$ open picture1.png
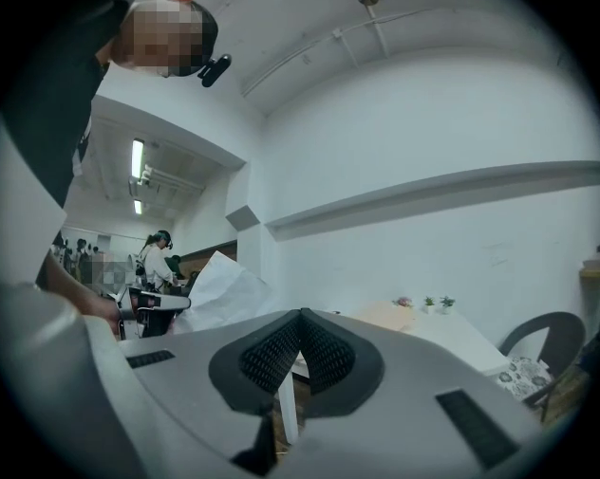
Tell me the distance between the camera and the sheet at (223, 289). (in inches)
About 11.4 inches.
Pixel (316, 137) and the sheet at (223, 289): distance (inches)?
About 51.4 inches.
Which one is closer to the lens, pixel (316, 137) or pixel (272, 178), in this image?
Pixel (316, 137).
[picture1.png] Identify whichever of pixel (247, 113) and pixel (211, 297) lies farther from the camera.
Pixel (247, 113).
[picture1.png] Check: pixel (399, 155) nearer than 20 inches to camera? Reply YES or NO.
NO.
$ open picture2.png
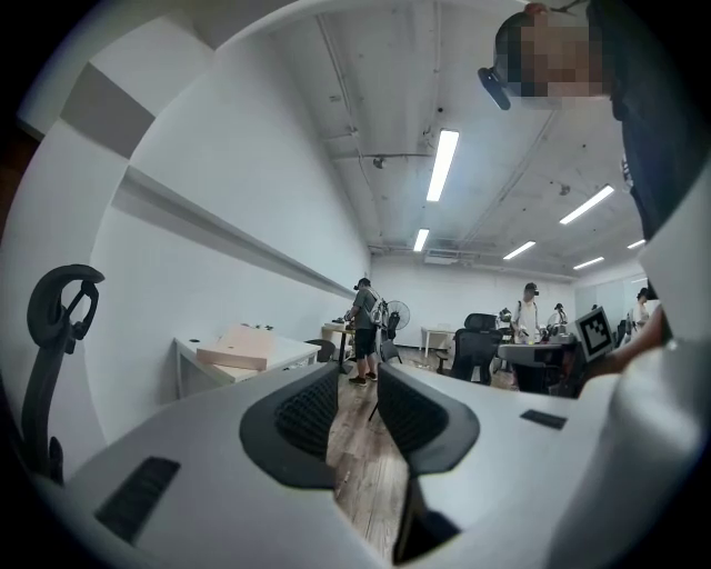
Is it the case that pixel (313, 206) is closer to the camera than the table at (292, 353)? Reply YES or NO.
NO.
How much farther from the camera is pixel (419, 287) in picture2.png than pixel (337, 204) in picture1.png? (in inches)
166.2 inches.
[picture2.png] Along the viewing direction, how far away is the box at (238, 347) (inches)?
About 32.0 inches.
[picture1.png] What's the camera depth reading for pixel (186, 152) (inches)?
About 80.2 inches.
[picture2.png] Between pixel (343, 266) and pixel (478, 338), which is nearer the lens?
Pixel (478, 338).
